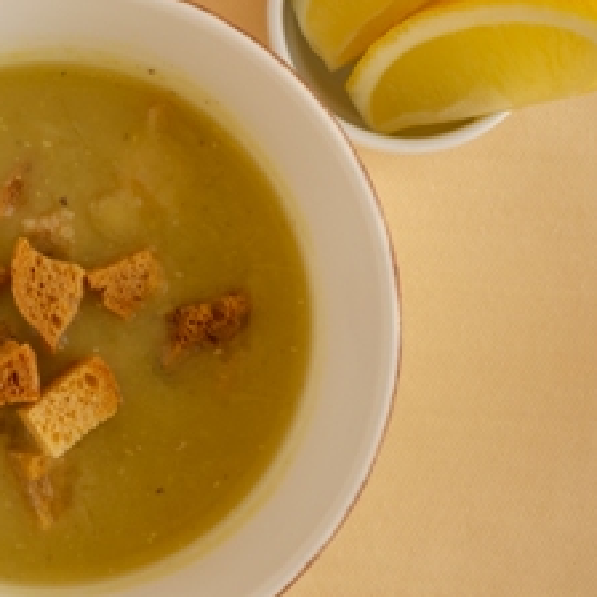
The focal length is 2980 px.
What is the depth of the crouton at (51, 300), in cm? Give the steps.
Endpoints: (78, 264), (41, 337)
True size ≈ 1.6 cm
Size in pixels = √((78 - 41)² + (337 - 264)²) = 82 px
Depth = focal length · true size / size in pixels = 2980 · 1.6 / 82 = 58.1 cm
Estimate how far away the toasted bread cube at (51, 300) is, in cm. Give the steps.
Endpoints: (79, 265), (42, 339)
True size ≈ 1.7 cm
Size in pixels = √((79 - 42)² + (339 - 265)²) = 83 px
Depth = focal length · true size / size in pixels = 2980 · 1.7 / 83 = 61.0 cm
